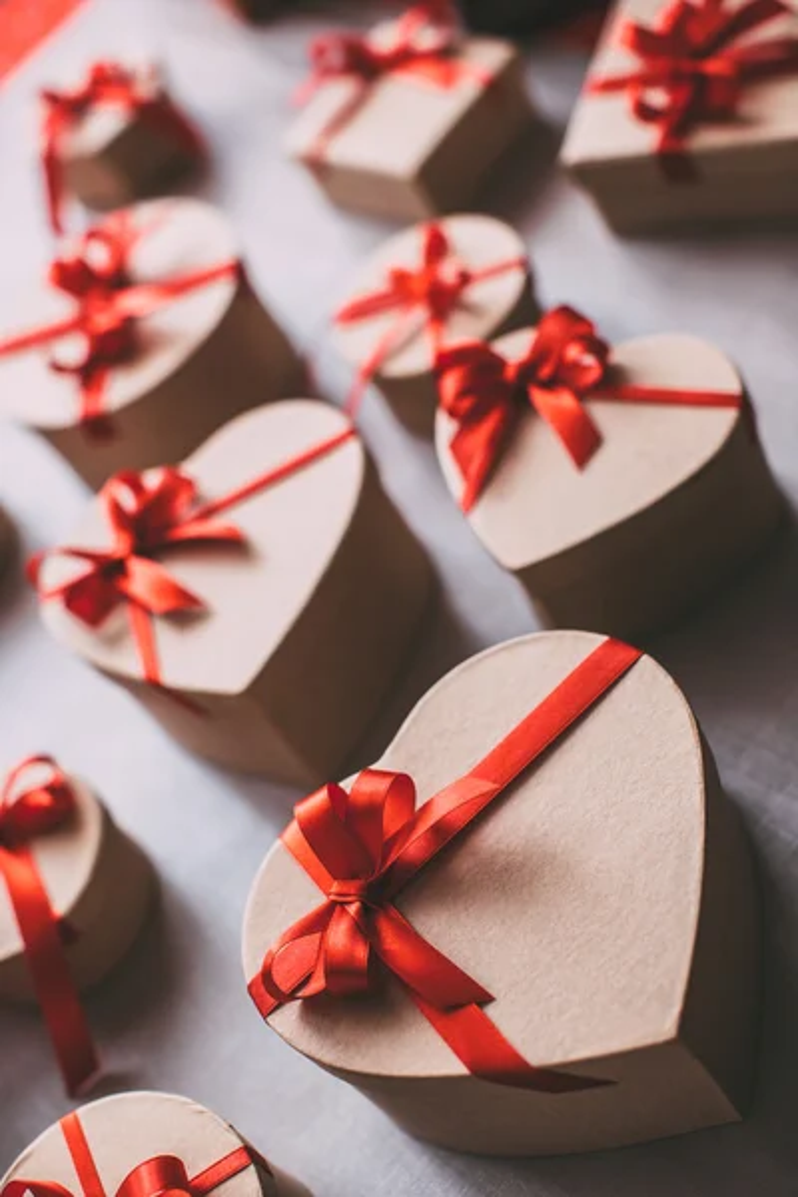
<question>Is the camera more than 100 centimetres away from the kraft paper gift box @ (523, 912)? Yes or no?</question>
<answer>no</answer>
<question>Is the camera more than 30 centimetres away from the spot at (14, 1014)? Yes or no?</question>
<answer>yes</answer>
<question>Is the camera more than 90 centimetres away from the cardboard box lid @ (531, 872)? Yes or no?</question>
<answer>no</answer>
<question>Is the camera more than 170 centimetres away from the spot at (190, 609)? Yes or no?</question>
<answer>no</answer>
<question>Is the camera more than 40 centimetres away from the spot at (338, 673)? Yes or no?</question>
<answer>yes</answer>
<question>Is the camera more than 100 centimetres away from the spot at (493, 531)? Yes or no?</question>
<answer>no</answer>
